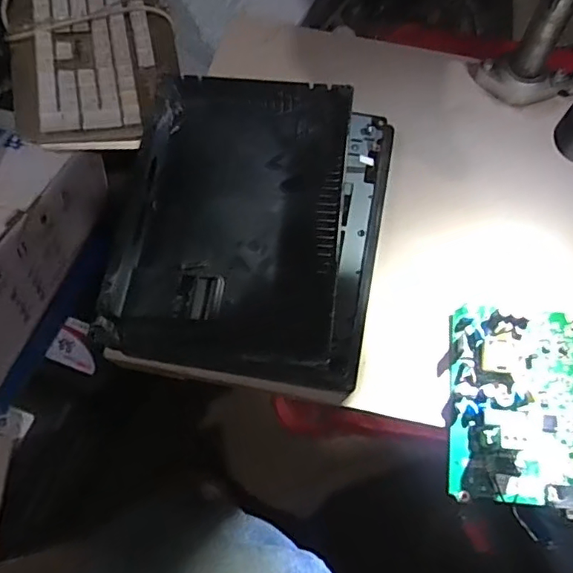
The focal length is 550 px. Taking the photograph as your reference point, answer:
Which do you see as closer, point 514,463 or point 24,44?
point 514,463

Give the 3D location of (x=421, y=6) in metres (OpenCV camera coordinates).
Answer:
(0.213, -0.442, 0.827)

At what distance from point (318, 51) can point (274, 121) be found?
0.10 m

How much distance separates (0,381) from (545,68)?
0.55 metres

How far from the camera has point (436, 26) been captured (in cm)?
82.5

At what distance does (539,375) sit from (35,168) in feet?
1.57

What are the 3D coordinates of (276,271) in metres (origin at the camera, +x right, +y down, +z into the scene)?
(-0.005, -0.010, 0.351)

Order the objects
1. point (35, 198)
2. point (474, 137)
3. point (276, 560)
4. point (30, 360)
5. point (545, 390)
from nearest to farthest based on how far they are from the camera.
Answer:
point (276, 560) < point (545, 390) < point (474, 137) < point (35, 198) < point (30, 360)

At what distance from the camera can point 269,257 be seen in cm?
35.5

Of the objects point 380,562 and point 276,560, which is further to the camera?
point 380,562

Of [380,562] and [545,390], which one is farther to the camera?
[380,562]

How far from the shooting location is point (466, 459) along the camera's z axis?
338mm

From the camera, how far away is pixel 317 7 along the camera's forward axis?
2.377 feet

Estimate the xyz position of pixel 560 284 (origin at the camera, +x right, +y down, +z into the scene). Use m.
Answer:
(0.205, -0.001, 0.398)

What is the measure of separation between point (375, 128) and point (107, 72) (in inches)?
13.39

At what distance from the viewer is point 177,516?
0.87 meters

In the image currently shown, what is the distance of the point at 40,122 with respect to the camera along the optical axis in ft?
1.81

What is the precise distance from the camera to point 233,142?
0.38 meters

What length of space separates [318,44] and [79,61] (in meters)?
0.28

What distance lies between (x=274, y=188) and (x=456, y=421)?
0.19 metres

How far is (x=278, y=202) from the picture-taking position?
36.6cm

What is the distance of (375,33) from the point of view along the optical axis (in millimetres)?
905

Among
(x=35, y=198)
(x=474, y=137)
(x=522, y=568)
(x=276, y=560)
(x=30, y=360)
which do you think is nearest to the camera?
(x=276, y=560)
